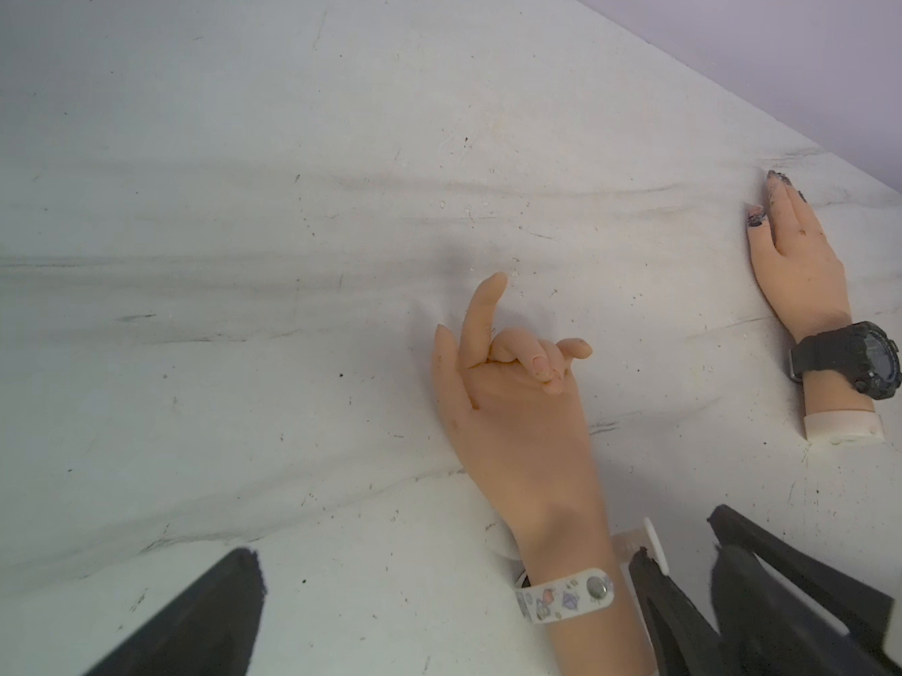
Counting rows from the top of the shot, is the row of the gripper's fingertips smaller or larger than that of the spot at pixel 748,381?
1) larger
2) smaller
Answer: 1) larger
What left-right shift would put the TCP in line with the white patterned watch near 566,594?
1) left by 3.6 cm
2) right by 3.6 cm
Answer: 2) right by 3.6 cm
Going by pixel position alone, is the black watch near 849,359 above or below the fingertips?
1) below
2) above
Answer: 2) above
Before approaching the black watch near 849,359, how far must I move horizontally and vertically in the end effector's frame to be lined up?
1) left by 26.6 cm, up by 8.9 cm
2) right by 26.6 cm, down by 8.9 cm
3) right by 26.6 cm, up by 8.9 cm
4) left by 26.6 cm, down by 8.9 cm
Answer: 2) right by 26.6 cm, down by 8.9 cm
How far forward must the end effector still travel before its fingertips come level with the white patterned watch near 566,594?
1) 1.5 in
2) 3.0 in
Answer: 2) 3.0 in
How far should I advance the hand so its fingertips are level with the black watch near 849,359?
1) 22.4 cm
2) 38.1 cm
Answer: 1) 22.4 cm
